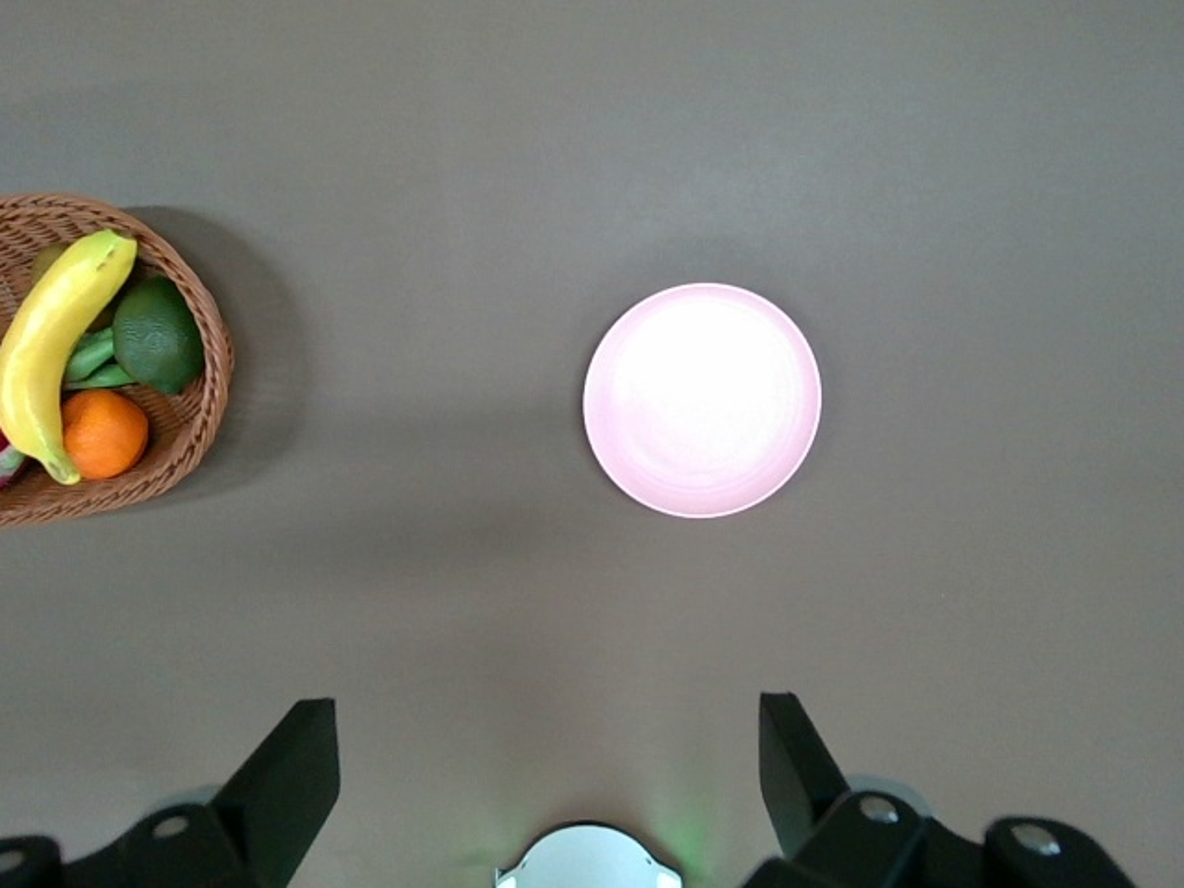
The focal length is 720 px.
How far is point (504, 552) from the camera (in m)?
0.65
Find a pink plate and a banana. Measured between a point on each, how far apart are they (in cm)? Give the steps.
Pink plate: pixel (702, 400), depth ≈ 61.5 cm
Banana: pixel (50, 341), depth ≈ 52.5 cm
Difference across the image ≈ 49.6 cm
Depth difference = 61.5 - 52.5 = 9.0 cm
Total distance = √(difference across the image² + depth difference²) = √(49.6² + 9.0²) = 50.4 cm
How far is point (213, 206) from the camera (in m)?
0.59
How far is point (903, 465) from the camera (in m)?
0.63
